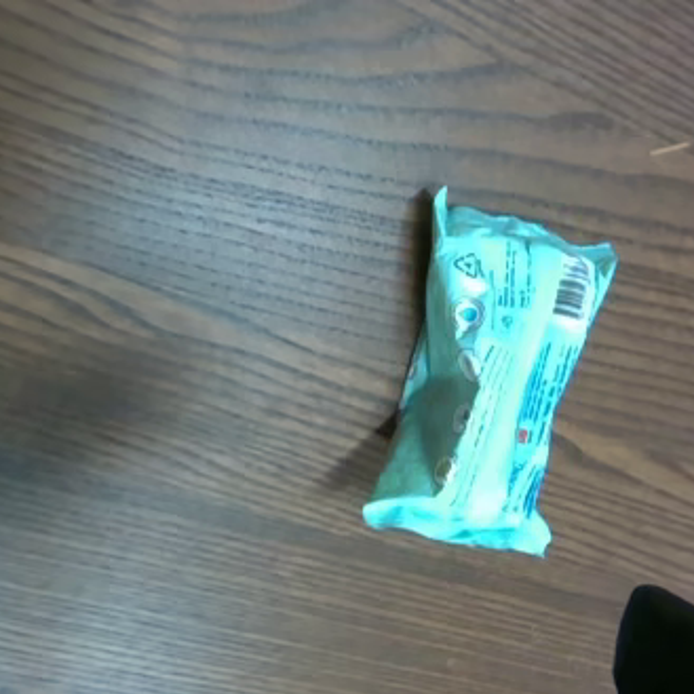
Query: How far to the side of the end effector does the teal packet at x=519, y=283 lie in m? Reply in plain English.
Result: I'd say 0.096 metres right.
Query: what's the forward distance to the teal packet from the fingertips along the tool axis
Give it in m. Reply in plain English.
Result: About 0.161 metres along the axis.
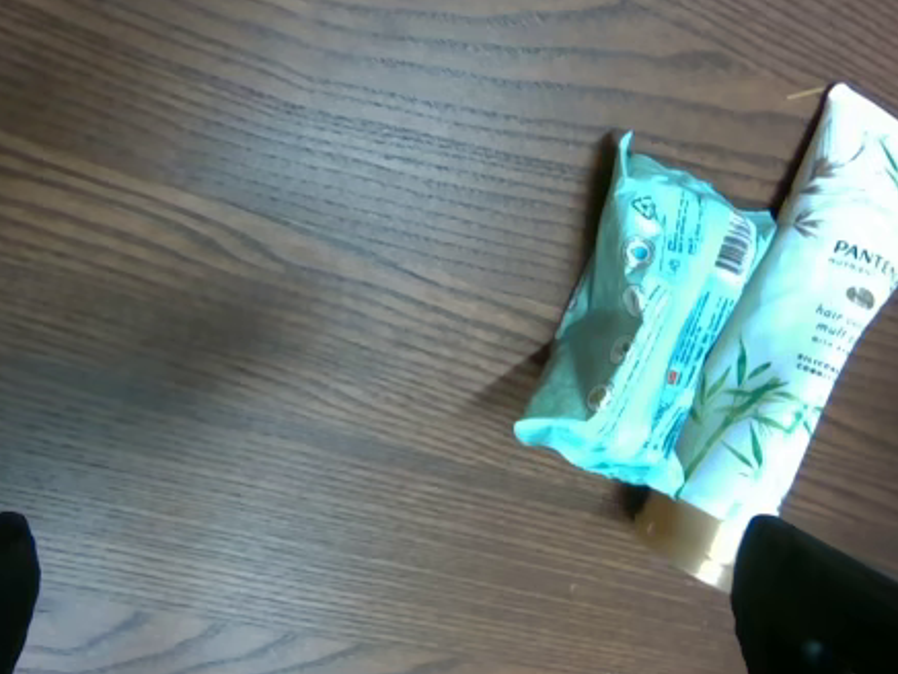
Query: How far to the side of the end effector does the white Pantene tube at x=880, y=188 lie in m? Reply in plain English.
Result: I'd say 0.211 metres right.
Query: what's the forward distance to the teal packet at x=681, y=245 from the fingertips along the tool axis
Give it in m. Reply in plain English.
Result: About 0.162 metres along the axis.
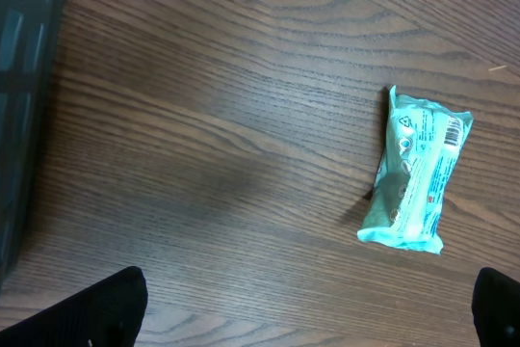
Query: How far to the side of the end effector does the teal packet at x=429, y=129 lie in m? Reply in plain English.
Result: I'd say 0.096 metres right.
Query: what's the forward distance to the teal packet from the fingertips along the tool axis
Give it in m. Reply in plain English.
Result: About 0.161 metres along the axis.
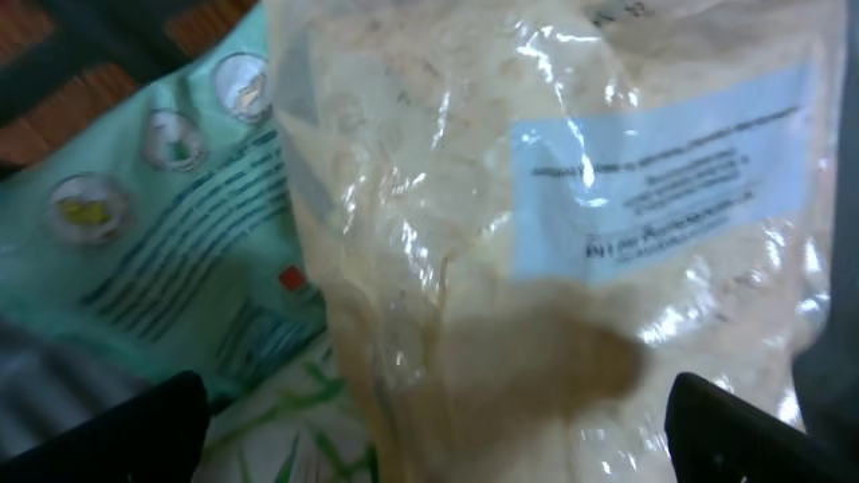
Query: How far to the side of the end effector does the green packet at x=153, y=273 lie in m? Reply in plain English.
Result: I'd say 0.055 metres left.
